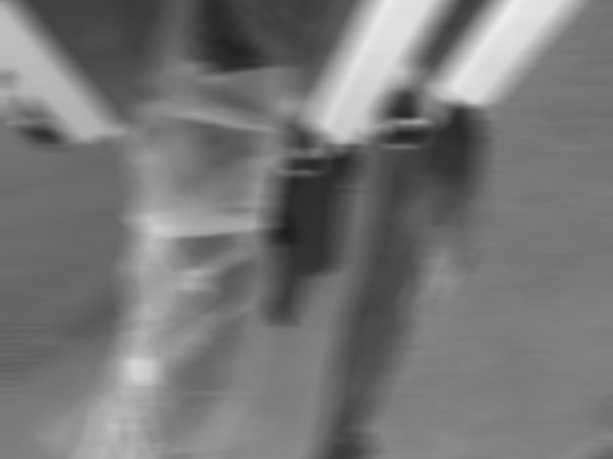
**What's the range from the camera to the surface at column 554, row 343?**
~20.3 inches

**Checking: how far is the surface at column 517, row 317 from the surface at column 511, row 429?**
~4.5 inches

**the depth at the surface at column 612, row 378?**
~19.6 inches

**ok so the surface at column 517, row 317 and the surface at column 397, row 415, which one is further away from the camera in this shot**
the surface at column 397, row 415

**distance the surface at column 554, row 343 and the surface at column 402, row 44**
~20.0 inches

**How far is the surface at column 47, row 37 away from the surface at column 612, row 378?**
~22.0 inches

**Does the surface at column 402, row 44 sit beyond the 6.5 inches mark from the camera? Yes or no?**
no

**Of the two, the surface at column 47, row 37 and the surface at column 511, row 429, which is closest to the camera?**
the surface at column 47, row 37

